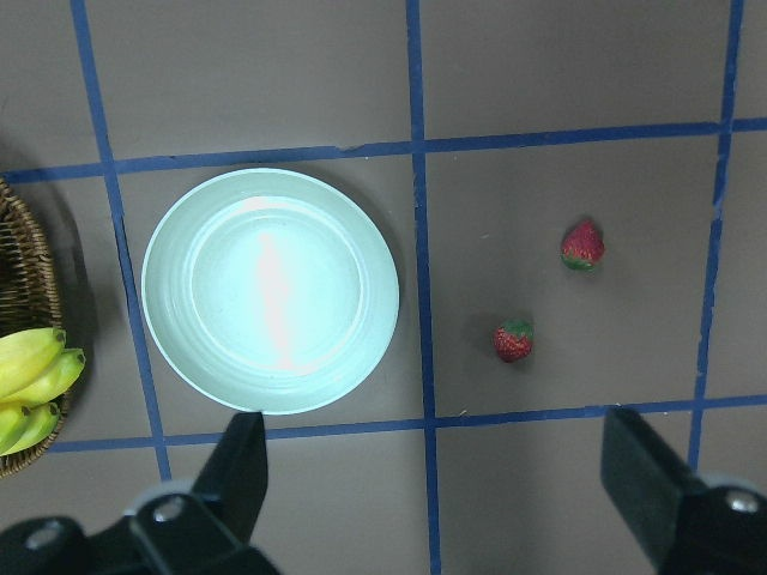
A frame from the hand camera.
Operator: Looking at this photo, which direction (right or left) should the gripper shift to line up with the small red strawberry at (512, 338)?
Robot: right
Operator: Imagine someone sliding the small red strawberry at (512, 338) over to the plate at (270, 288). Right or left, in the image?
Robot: left
